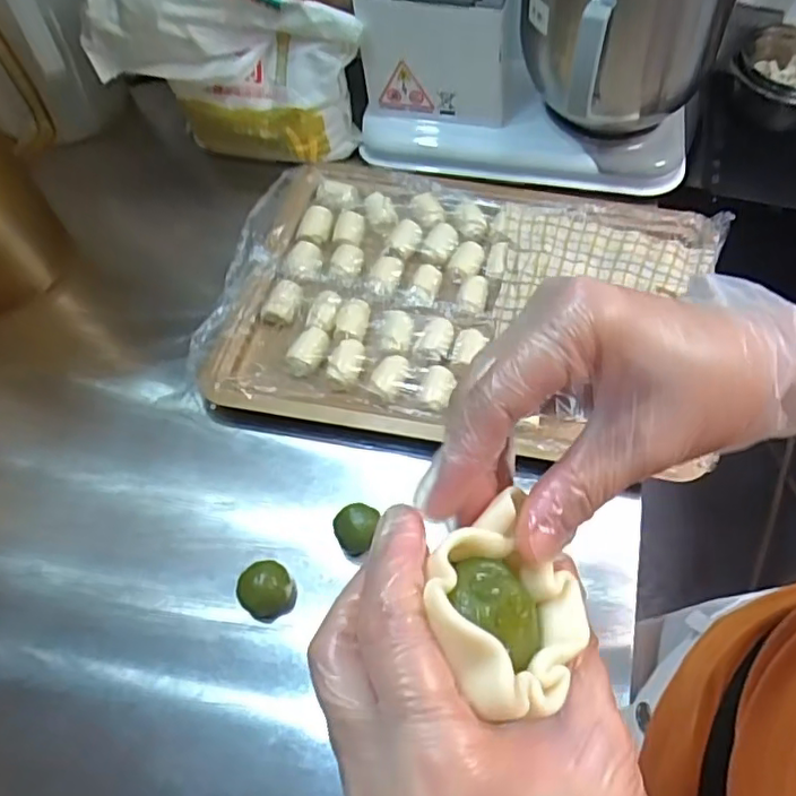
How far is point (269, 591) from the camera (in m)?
0.50
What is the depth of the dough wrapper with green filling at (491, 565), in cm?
18.0
